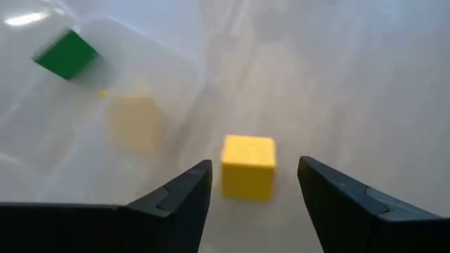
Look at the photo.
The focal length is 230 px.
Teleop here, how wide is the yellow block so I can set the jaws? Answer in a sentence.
The real width of the yellow block is roughly 2.9 cm.
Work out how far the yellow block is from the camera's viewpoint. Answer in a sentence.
The yellow block sits 12.1 cm from the camera.
